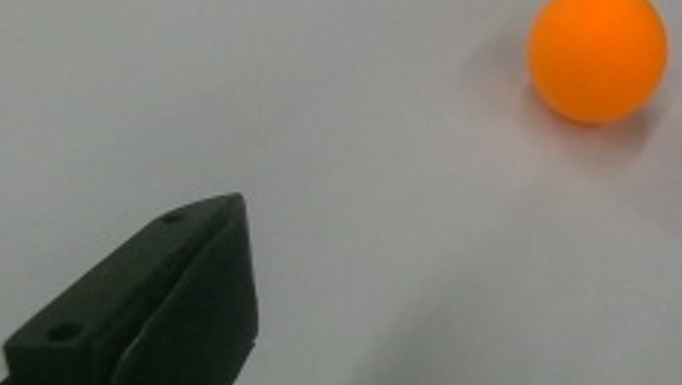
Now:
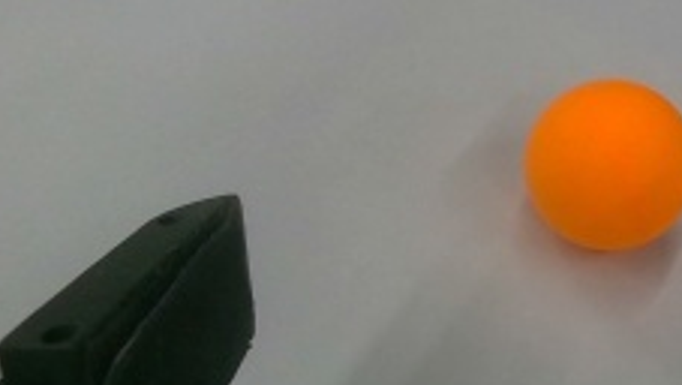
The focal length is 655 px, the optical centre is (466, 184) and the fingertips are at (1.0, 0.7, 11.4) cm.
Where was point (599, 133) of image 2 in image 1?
[590, 20]
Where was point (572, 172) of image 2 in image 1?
[567, 52]
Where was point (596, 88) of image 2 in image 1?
out of view
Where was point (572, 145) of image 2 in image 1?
[568, 30]
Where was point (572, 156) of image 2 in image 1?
[567, 38]
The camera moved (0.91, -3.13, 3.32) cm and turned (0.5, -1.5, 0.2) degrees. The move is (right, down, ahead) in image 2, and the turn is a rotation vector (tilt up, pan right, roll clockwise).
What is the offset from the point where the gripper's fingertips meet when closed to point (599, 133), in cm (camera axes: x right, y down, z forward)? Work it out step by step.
In image 1: (590, 20)
Lens distortion: small
With the camera's turn undone = (590, 20) rotated by (-0.5, 1.5, -0.2) degrees = (607, 25)
Parallax in y = 25 - 133 = -108 px
Pixels from centre = 25 - 184 = -159 px
Depth = (focal length * move down - pixels from centre * move ahead) / parallax = (655 * (-3.13) - (-159) * 3.32) / (-108) = (-2050.15 - (-527.88)) / (-108) = -1522.27 / (-108) = 14.1 cm
Right of the camera = (x - centre x) * depth / focal length = (599 - 466) * 14.1 / 655 = 2.9 cm
Down from the camera = (y - centre y) * depth / focal length = (133 - 184) * 14.1 / 655 = -1.1 cm
Offset = (right, down, depth) - fingertips = (2.9, -1.1, 14.1) - (1.0, 0.7, 11.4) = (1.9, -1.8, 2.7) cm
Is that point where the fingertips would close? no
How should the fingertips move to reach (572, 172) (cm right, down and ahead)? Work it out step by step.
In image 1: (567, 52)
Lens distortion: small
With the camera's turn undone = (567, 52) rotated by (-0.5, 1.5, -0.2) degrees = (584, 57)
Parallax in y = 57 - 172 = -115 px
Pixels from centre = 57 - 184 = -127 px
Depth = (focal length * move down - pixels from centre * move ahead) / parallax = (655 * (-3.13) - (-127) * 3.32) / (-115) = (-2050.15 - (-421.64)) / (-115) = -1628.51 / (-115) = 14.2 cm
Right of the camera = (x - centre x) * depth / focal length = (572 - 466) * 14.2 / 655 = 2.3 cm
Down from the camera = (y - centre y) * depth / focal length = (172 - 184) * 14.2 / 655 = -0.3 cm
Offset = (right, down, depth) - fingertips = (2.3, -0.3, 14.2) - (1.0, 0.7, 11.4) = (1.3, -1.0, 2.8) cm
Is that point where the fingertips would close? no
